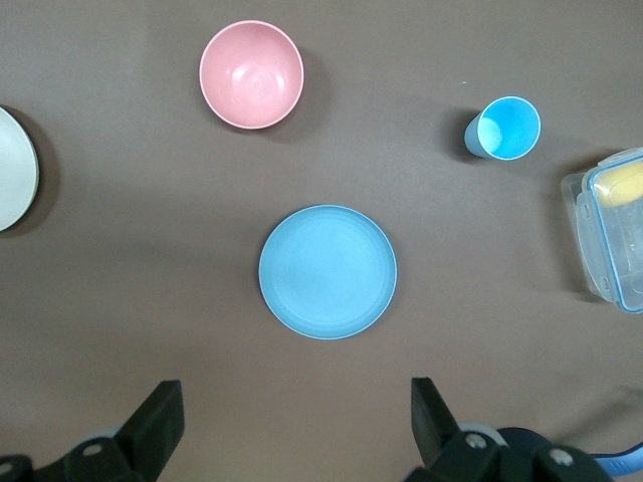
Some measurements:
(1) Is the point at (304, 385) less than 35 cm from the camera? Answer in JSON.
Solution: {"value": false}
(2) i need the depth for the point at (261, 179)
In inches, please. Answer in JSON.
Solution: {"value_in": 22.6}
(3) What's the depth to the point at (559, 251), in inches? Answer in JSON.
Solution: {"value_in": 22.7}
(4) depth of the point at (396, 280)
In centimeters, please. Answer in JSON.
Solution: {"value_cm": 58.0}
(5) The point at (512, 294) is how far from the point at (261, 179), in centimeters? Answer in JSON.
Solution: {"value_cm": 41.7}
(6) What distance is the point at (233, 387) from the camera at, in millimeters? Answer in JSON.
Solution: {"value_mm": 620}
